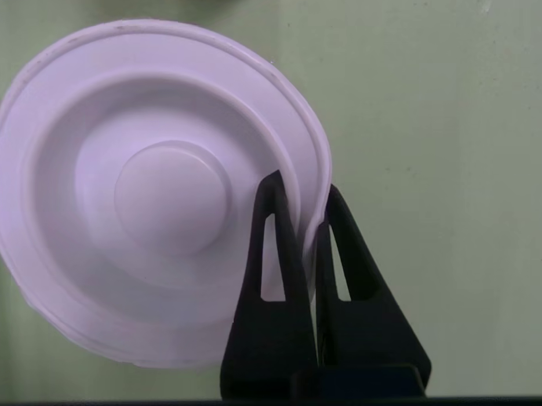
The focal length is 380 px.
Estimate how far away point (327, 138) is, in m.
0.144
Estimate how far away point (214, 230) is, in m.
0.170
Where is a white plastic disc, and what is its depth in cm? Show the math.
Location: (151, 118)
Edges: (115, 359), (188, 25)
Size in pixels = √((188 - 115)² + (359 - 25)²) = 342 px
Physical size ≈ 13.8 cm
Distance from the camera = focal length · physical size / size in pixels = 380 · 13.8 / 342 = 15.3 cm
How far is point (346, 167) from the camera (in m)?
0.145
